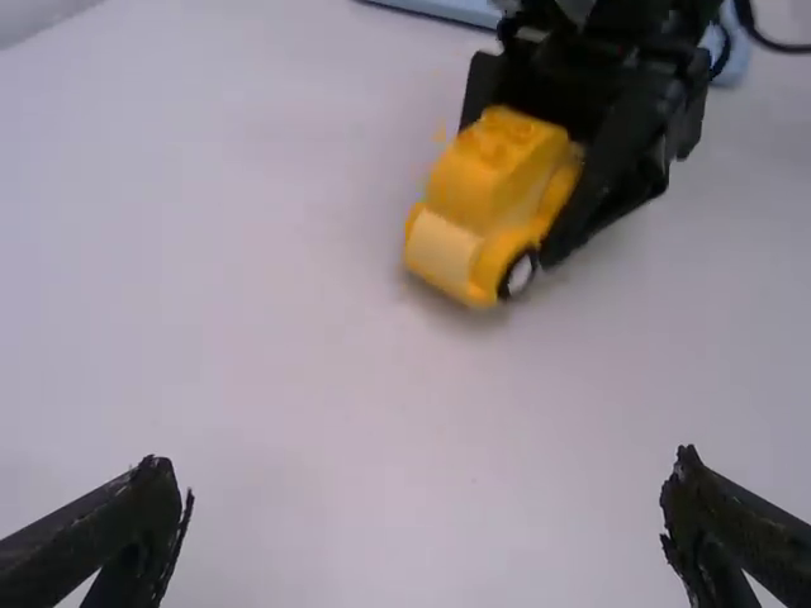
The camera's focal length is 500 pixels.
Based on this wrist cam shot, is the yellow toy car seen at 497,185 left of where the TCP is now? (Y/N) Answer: N
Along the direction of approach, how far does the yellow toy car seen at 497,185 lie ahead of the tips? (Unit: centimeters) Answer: 12.2
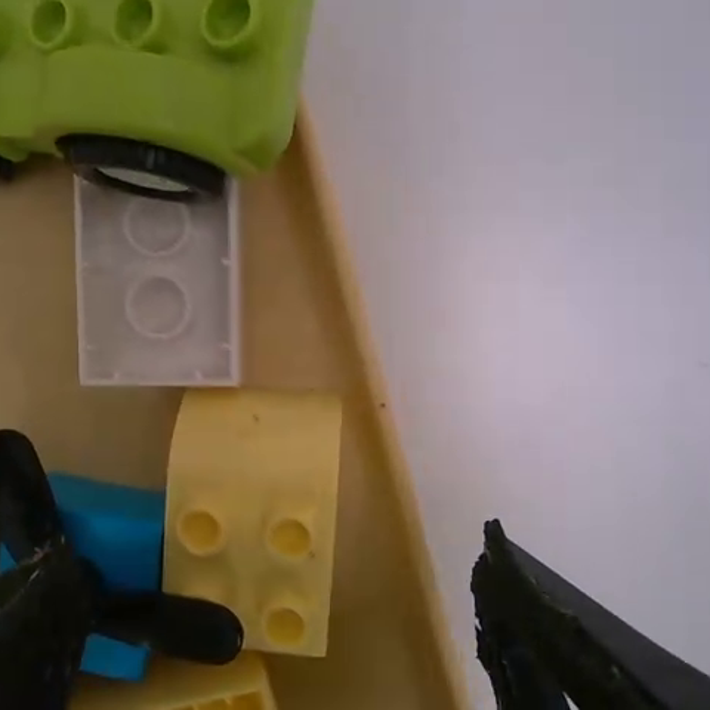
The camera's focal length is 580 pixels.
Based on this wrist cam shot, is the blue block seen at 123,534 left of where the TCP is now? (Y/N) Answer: Y
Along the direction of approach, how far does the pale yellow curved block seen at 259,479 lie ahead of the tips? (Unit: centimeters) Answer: 1.5
